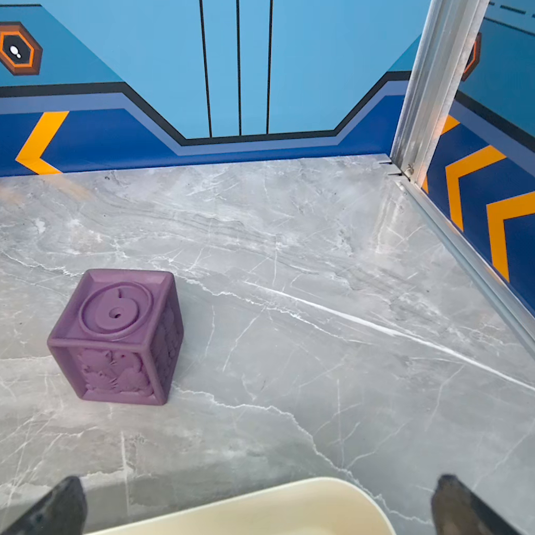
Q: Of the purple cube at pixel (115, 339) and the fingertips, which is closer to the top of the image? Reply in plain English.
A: The purple cube at pixel (115, 339) is nearer the top of the image than the fingertips.
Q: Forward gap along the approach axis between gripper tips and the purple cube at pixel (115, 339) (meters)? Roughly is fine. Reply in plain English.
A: The along-axis distance from the fingertips to the purple cube at pixel (115, 339) works out to 0.09 meters.
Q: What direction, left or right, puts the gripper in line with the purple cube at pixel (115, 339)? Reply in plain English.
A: Aligning the TCP with the purple cube at pixel (115, 339) requires a shift to the left.
